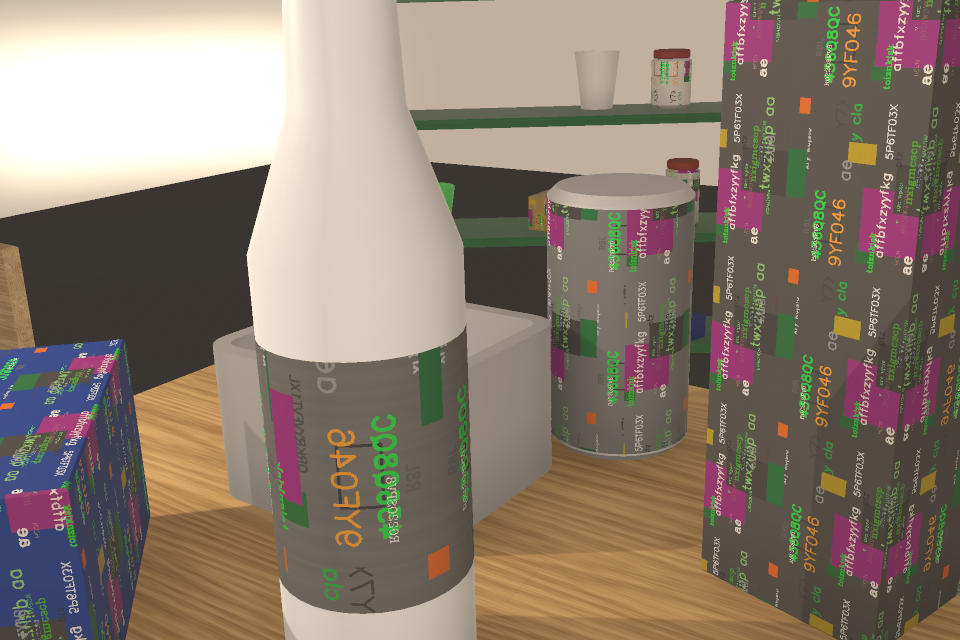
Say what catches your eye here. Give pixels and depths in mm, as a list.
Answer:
- can (620, 312): 437 mm

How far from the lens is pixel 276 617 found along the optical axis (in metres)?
0.353

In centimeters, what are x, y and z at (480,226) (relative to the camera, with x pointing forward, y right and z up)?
(204.0, 0.1, 18.8)

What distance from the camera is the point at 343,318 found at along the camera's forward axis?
25.8 cm

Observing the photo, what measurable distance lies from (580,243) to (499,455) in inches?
3.82

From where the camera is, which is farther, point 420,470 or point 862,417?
point 862,417

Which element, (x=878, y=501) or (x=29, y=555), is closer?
(x=29, y=555)

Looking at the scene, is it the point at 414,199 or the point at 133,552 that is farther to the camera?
the point at 133,552

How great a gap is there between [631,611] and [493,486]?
0.088 meters

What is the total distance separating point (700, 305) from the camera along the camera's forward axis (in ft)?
10.060

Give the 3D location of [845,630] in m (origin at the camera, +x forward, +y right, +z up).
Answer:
(0.328, 0.118, -0.100)

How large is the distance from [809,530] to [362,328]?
0.554ft

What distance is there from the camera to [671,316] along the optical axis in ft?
1.458

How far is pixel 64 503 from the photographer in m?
0.278

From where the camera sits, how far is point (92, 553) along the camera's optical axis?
301 millimetres

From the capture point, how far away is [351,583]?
28.2 cm

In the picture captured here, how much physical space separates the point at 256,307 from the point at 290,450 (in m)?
0.040

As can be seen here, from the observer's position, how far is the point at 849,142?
0.290 meters
